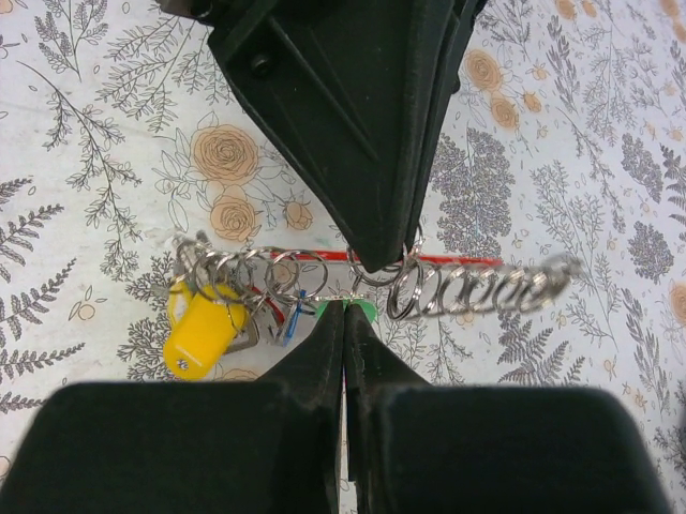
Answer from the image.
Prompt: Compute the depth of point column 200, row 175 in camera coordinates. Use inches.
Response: 9.6 inches

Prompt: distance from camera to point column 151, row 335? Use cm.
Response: 21.5 centimeters

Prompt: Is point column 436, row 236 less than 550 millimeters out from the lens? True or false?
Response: True

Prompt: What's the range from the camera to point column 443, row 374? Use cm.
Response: 27.4 centimeters

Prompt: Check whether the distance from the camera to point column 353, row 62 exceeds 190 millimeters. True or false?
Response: False

